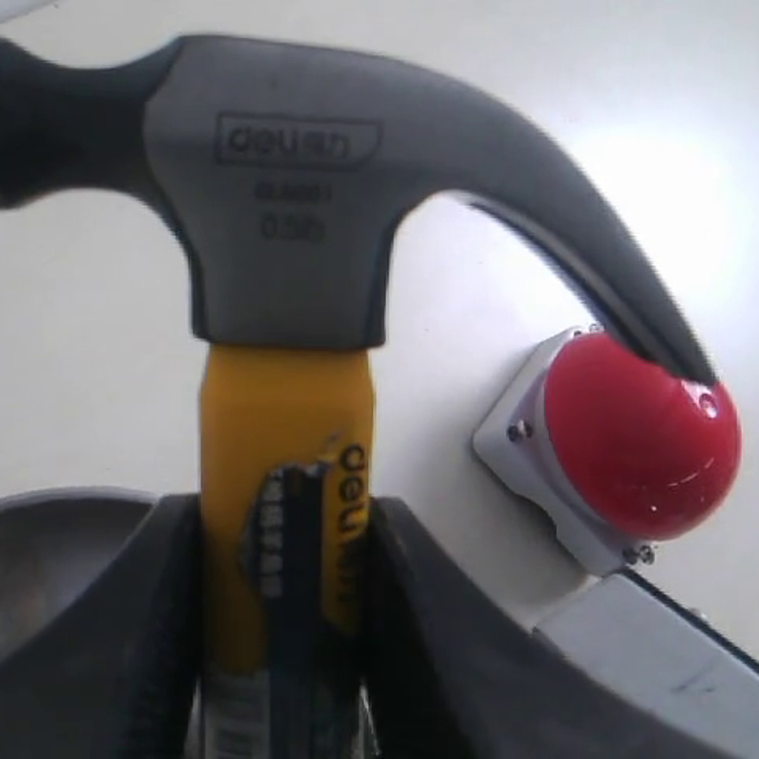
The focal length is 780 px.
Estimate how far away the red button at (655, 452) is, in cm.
31.0
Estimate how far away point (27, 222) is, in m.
0.303
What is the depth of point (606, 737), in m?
0.061
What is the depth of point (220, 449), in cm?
10.1
